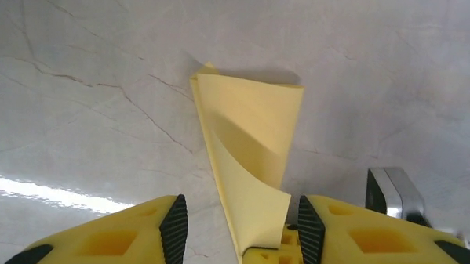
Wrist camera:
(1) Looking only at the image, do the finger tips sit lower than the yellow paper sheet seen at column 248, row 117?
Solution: yes
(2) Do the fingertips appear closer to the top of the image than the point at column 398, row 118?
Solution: no
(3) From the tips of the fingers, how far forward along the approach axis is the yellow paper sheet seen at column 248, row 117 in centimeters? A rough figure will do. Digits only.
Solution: 10
